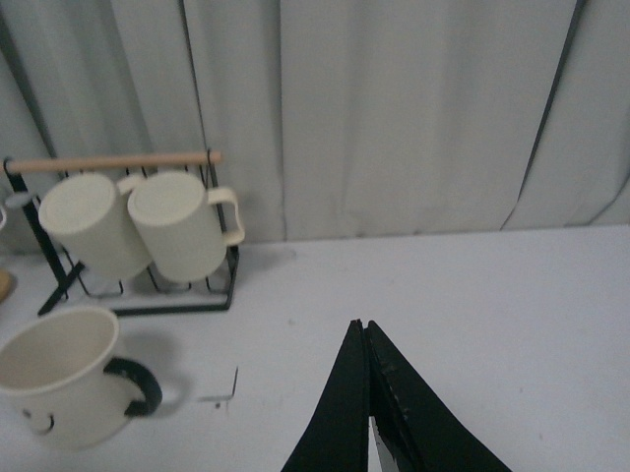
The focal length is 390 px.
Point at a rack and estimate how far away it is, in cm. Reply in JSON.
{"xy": [204, 159], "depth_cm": 43.0}
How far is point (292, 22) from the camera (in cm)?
40.7
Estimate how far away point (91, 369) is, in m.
0.290
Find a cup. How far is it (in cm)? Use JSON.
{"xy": [73, 387], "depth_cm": 28.4}
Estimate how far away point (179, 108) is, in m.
0.455
